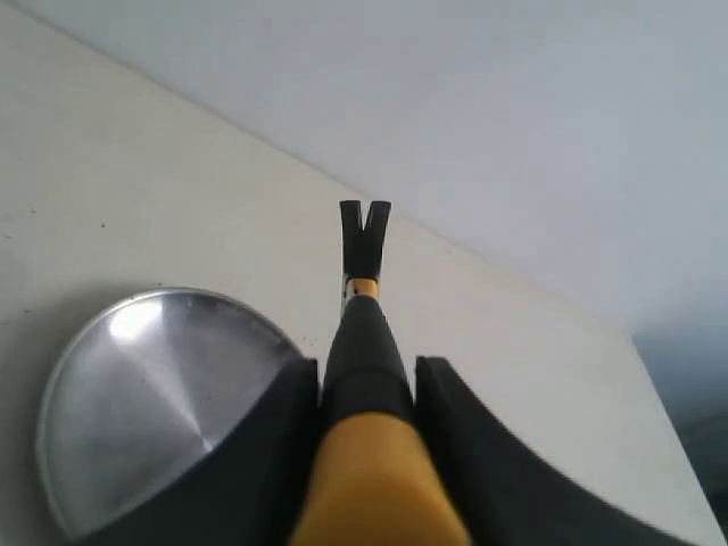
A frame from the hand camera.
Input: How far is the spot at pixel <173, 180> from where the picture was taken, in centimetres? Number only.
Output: 47.8
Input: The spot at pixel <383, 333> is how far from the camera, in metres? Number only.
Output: 0.123
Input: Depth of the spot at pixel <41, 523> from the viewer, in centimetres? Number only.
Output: 27.9
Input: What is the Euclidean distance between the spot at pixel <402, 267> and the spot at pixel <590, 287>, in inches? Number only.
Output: 13.2
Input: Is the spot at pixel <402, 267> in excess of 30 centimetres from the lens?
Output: yes
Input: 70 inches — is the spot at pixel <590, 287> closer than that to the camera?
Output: yes
